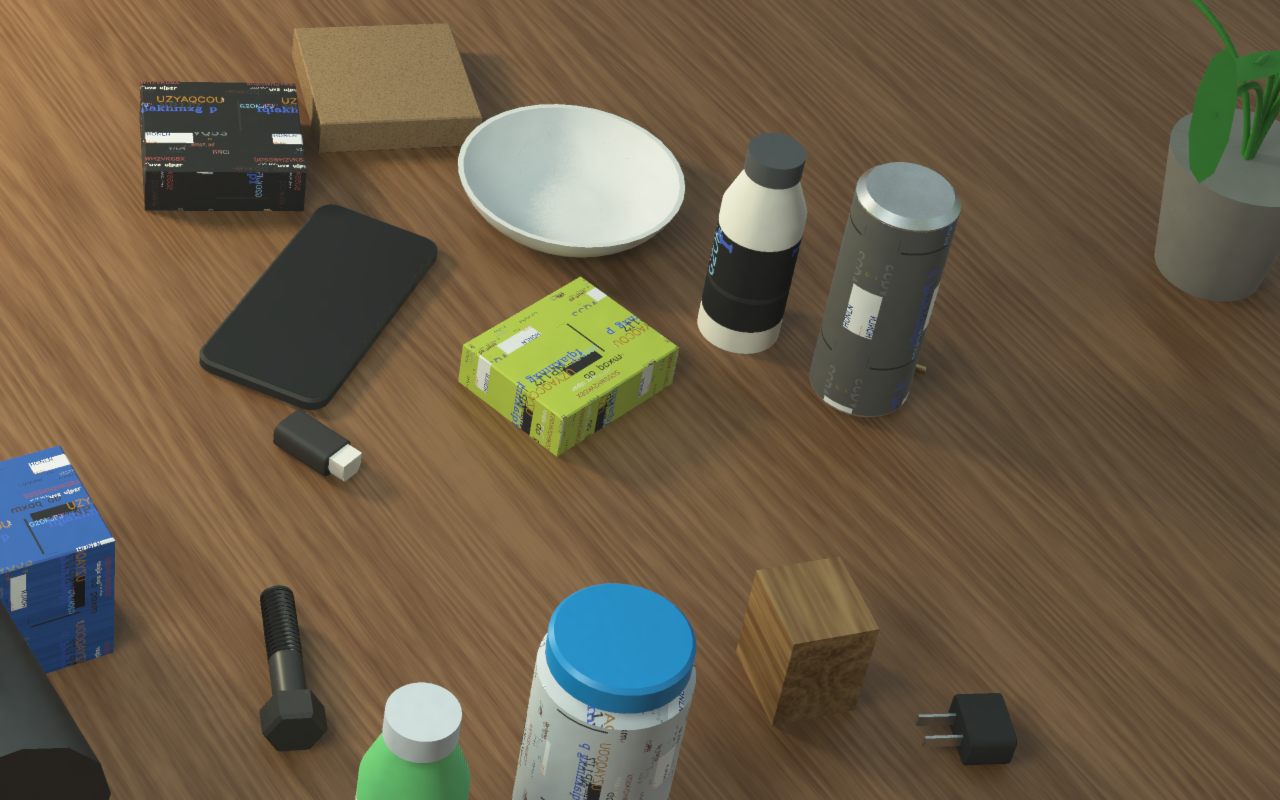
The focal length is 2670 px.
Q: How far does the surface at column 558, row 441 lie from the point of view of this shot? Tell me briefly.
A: 1.33 m.
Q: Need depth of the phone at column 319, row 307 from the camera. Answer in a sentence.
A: I'd estimate 1.38 m.
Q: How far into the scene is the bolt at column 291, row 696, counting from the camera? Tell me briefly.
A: Depth: 1.17 m.
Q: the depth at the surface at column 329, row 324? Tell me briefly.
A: Somewhere near 1.38 m.
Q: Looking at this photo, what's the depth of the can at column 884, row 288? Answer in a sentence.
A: I'd say 1.33 m.
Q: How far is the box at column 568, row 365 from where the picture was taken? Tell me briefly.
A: Depth: 1.35 m.
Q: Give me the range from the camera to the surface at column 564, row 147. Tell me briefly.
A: Looks like 1.51 m.
